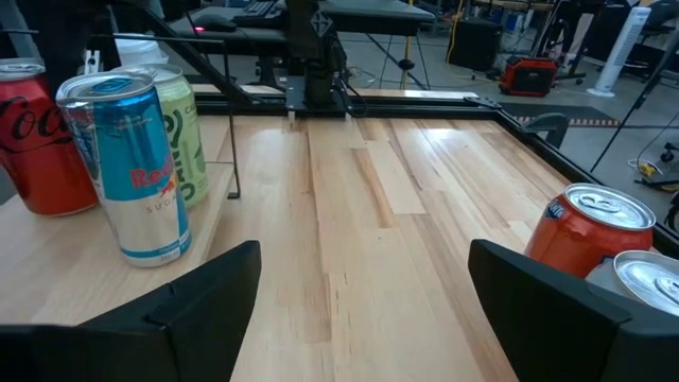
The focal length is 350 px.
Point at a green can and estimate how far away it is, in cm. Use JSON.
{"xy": [173, 86], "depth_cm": 26.5}
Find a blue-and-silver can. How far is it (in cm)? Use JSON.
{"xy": [107, 101], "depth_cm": 19.5}
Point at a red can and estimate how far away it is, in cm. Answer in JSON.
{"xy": [40, 160], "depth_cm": 27.5}
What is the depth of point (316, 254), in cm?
35.2
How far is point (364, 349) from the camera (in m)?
0.266
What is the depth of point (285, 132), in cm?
59.1
